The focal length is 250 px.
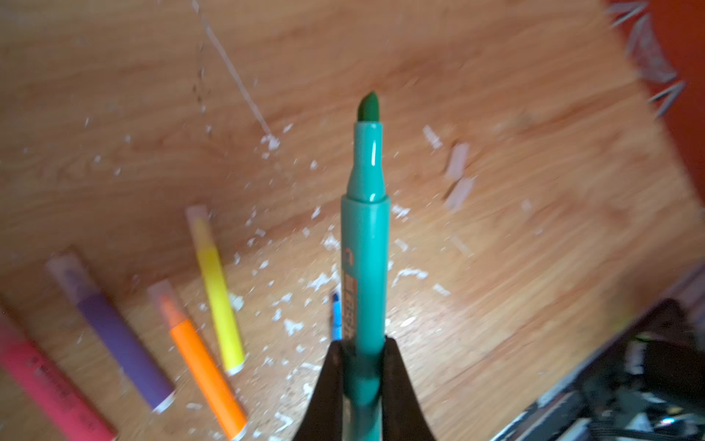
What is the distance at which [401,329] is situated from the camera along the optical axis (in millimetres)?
245

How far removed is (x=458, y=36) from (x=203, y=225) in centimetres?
35.2

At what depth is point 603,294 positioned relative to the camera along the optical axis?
0.306 meters

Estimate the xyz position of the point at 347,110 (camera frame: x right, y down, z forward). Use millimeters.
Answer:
(-10, -102, 263)

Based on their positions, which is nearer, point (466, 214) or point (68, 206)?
point (68, 206)

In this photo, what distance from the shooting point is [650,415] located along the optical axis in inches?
11.39

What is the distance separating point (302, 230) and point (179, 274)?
4.23 inches

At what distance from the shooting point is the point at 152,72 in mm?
224

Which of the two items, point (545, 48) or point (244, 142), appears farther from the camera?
point (545, 48)

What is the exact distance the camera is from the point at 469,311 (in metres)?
0.264

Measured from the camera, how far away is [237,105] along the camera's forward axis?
0.238 meters

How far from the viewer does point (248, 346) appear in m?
0.213

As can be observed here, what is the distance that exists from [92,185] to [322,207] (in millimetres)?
189

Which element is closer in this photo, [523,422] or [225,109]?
[225,109]

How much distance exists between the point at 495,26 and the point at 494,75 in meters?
0.068

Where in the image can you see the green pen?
(366, 236)

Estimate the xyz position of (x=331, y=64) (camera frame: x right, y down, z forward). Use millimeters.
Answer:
(-28, -149, 265)

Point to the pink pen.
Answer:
(49, 385)

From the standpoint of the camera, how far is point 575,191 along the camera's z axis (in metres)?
0.319
